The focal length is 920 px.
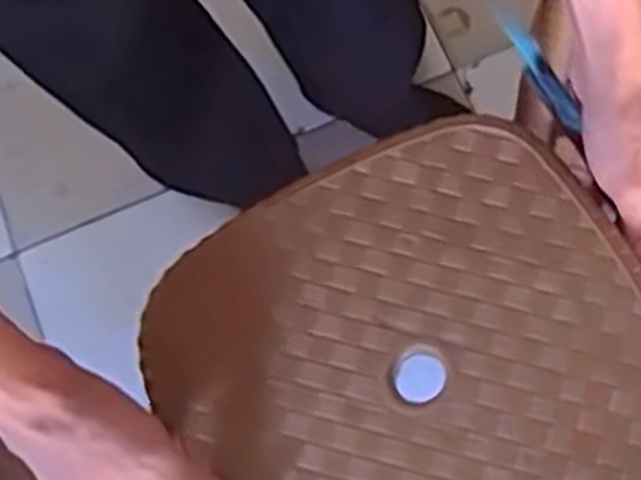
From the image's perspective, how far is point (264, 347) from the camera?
524 mm

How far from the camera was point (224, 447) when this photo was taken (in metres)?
0.508

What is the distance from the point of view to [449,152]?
53.5cm

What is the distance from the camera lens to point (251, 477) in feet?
1.640

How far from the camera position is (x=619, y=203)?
1.623 ft

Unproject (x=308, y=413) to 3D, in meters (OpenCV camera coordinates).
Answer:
(-0.002, 0.093, 0.506)

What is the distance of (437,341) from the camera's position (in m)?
0.501

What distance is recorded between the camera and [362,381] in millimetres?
505

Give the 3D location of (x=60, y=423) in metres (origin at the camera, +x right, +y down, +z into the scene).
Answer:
(-0.115, 0.086, 0.472)

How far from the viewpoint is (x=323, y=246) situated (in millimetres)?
531

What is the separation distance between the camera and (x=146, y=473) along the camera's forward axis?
0.479 metres

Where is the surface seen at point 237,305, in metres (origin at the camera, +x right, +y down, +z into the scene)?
(-0.040, 0.036, 0.536)
